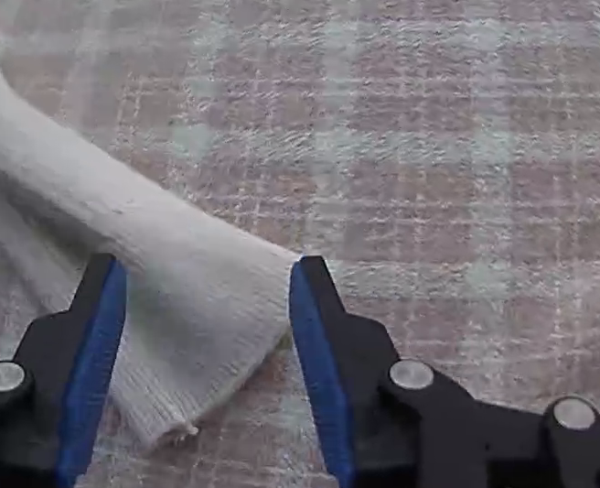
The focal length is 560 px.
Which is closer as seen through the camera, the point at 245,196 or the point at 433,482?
the point at 433,482

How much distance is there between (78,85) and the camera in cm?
18.0

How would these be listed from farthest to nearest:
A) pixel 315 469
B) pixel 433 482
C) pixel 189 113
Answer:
pixel 189 113
pixel 315 469
pixel 433 482

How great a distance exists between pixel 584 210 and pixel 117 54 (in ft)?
0.53

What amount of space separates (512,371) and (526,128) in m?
0.07

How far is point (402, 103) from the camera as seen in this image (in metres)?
0.17

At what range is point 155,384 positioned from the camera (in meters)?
0.15

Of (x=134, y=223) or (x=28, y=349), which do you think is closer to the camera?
(x=28, y=349)

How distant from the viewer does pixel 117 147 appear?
0.569 ft

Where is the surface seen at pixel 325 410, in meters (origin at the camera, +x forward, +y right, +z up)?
(0.090, 0.005, -0.027)

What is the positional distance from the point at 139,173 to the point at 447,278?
98mm

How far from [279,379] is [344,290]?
3.0 cm

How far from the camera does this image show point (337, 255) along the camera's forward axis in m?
0.16

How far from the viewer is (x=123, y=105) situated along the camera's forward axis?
0.18 metres

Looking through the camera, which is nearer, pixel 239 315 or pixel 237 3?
pixel 239 315

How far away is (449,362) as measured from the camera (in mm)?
150

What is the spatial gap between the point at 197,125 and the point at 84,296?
8.9cm

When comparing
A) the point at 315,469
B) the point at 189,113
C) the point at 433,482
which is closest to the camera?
the point at 433,482

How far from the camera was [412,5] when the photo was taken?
174 mm

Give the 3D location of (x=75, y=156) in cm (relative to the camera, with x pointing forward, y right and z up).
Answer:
(16.9, -7.1, 2.7)

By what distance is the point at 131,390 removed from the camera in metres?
0.15

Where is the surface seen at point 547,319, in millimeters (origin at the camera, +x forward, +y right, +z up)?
(149, 70, -24)

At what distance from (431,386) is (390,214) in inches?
3.27
